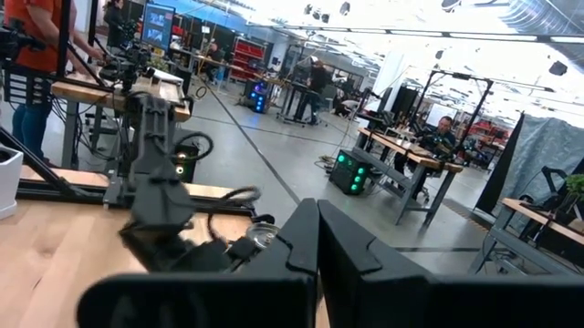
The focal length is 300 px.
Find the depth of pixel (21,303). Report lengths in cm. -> About 48.8 centimetres.
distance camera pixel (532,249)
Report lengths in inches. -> About 97.9 inches.
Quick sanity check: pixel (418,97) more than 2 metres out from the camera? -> Yep
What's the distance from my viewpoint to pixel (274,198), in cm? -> It's 309.3 centimetres away.
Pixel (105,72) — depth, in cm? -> That's 183.7 centimetres.
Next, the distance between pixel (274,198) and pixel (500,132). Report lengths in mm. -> Close to 3960 millimetres.
